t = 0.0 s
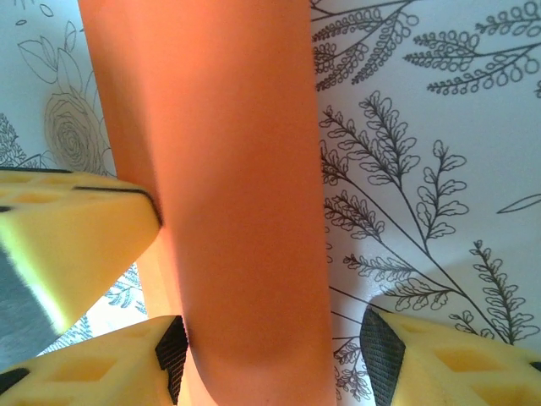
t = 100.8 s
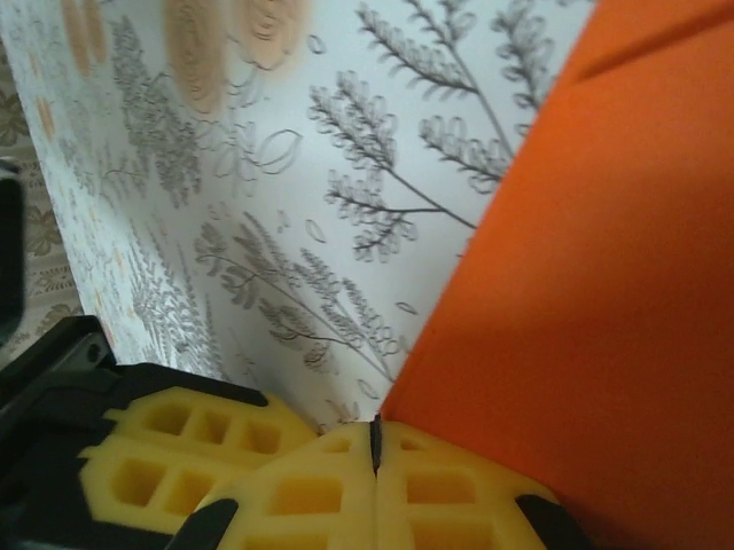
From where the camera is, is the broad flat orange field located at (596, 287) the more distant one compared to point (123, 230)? No
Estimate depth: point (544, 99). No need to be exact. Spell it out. Five centimetres
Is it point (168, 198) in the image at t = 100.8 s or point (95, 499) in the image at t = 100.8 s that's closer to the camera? Point (95, 499) in the image at t = 100.8 s
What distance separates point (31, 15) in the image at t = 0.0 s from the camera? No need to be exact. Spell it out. Twelve centimetres
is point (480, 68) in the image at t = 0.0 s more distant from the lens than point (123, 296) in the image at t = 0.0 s No
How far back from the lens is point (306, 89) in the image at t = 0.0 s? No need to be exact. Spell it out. Seven centimetres
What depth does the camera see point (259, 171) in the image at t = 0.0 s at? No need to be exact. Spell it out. Seven centimetres
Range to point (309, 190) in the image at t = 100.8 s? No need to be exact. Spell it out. Ten centimetres
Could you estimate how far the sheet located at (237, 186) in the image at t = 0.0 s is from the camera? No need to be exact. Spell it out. Seven centimetres
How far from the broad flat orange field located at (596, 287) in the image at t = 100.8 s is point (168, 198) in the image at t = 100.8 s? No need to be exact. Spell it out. Sixteen centimetres
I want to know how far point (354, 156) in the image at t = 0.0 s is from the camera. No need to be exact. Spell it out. Eight centimetres
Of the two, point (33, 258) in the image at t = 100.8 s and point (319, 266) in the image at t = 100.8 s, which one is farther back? Point (33, 258) in the image at t = 100.8 s
